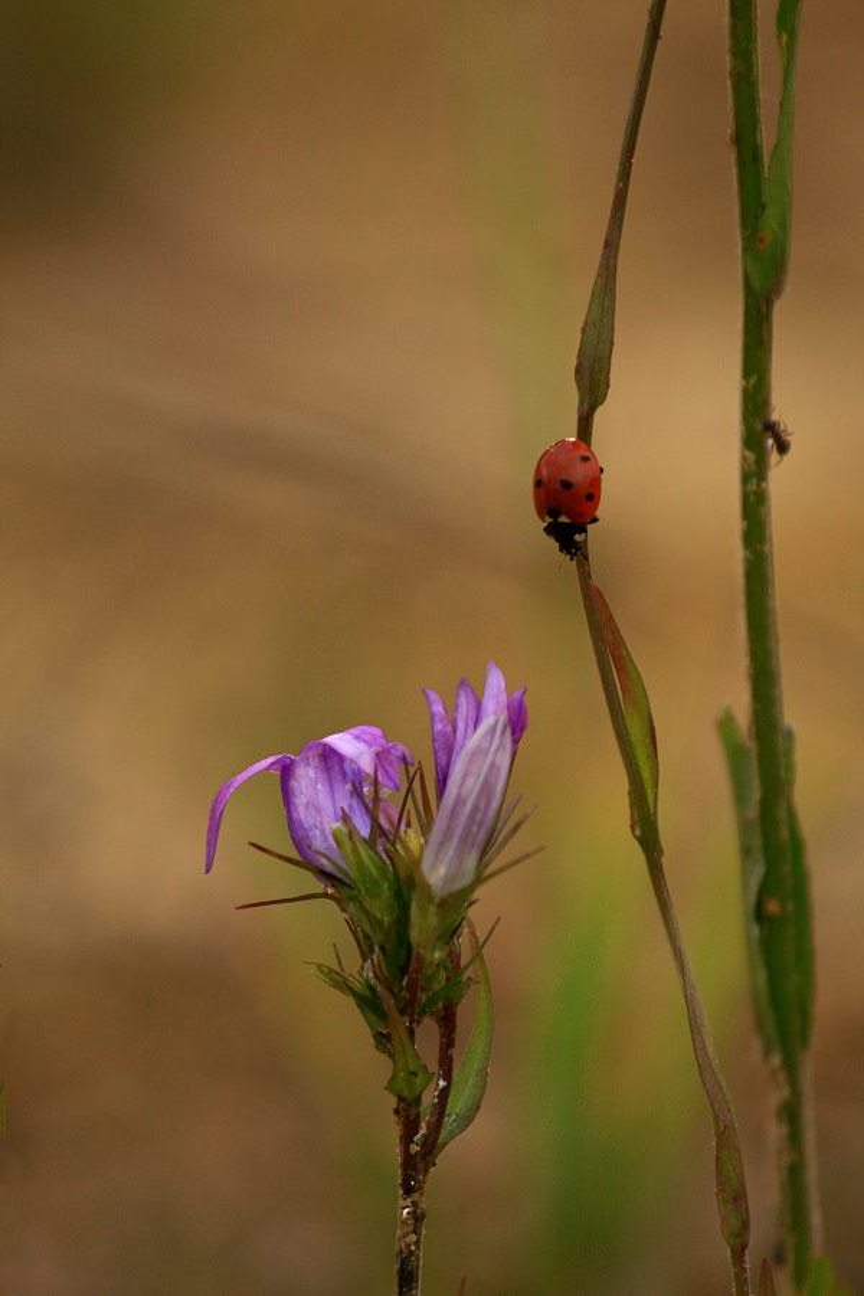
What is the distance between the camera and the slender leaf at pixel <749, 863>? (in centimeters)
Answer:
16.5 cm
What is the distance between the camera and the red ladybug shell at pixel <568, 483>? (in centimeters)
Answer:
14.7 cm
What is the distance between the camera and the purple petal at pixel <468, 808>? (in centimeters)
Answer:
14.2 cm
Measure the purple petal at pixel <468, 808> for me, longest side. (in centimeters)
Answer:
1.2 cm
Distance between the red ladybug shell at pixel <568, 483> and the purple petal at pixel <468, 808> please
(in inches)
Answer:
0.9 in
